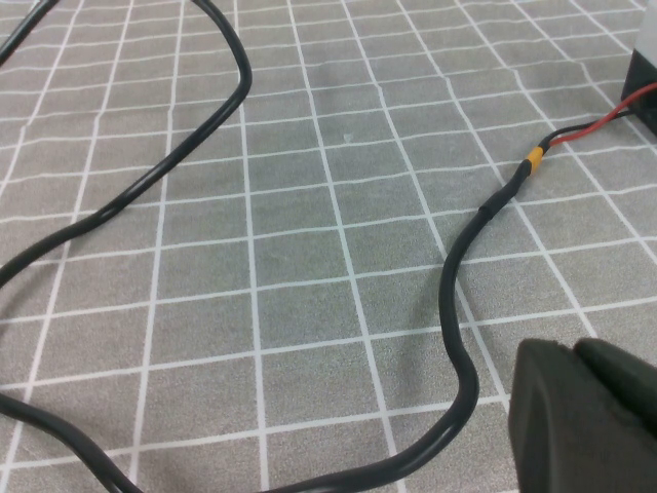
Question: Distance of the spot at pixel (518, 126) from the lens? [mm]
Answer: roughly 381 millimeters

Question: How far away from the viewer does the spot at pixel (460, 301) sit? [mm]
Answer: roughly 284 millimeters

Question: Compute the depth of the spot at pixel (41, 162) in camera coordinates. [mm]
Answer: roughly 400 millimeters

